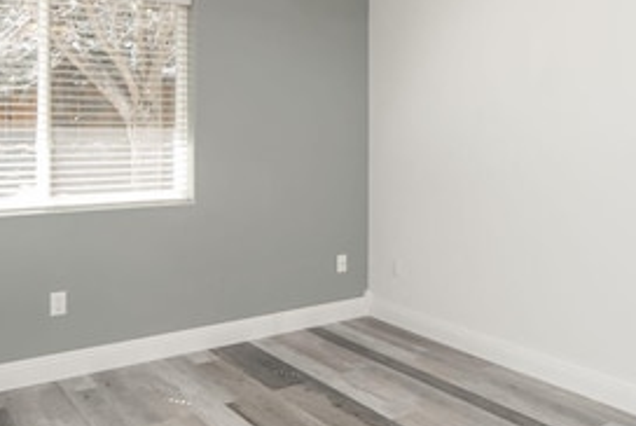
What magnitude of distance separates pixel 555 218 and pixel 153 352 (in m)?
2.44

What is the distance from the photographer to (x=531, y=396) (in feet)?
11.9

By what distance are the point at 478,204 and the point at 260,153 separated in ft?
4.75

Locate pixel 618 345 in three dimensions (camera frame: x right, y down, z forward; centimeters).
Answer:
(150, 65, 344)

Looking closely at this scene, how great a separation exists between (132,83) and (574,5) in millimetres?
2552

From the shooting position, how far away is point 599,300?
3509 millimetres

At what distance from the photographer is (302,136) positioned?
4736mm

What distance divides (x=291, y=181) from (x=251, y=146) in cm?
38

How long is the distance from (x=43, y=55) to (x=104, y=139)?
1.87ft

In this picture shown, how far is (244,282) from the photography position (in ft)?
15.1

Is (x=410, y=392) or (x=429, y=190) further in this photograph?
(x=429, y=190)

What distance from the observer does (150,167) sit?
14.1 ft

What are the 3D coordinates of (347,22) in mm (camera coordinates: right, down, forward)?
(216, -1372, 4842)

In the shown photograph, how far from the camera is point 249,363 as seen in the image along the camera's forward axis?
4.18m

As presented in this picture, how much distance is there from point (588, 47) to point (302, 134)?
6.60 ft

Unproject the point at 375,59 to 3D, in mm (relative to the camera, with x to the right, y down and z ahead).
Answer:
(424, -1122, 4931)

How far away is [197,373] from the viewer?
404 centimetres

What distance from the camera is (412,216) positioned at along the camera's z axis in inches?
186

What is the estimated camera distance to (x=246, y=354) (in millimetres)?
4347

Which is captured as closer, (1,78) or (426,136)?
(1,78)

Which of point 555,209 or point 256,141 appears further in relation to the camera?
point 256,141
